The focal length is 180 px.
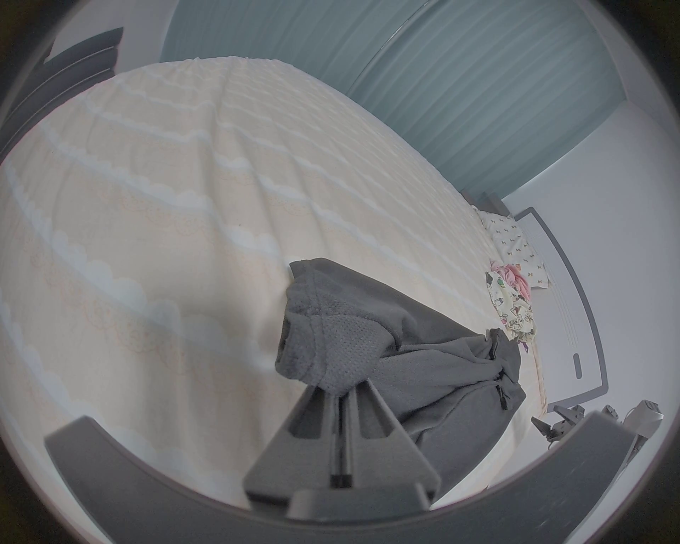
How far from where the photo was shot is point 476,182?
135.9 cm

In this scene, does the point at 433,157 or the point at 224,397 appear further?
the point at 433,157

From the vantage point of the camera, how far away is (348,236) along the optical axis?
0.644 feet

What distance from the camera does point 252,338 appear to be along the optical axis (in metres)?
0.102

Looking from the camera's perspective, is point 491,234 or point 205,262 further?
point 491,234

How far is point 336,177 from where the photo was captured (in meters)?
0.241

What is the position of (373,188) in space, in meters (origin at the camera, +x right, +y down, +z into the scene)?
(0.058, -0.140, 0.291)

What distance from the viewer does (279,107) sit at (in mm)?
270

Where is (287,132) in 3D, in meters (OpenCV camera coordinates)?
(-0.079, -0.214, 0.234)

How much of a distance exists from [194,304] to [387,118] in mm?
1551

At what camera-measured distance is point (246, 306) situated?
109 mm

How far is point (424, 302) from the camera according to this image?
22.4cm

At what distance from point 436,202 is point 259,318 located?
604mm

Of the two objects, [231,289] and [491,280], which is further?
[491,280]

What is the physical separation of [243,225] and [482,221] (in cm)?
156.2

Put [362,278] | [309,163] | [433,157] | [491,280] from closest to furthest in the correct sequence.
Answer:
[362,278]
[309,163]
[491,280]
[433,157]

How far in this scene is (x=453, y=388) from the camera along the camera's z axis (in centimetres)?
18.0

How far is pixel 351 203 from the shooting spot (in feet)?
0.753

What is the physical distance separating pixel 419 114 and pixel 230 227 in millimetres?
1540

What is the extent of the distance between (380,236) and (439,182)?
821 millimetres

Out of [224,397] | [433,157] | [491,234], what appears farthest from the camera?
[433,157]

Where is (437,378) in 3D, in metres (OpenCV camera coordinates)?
(0.105, 0.113, 0.164)
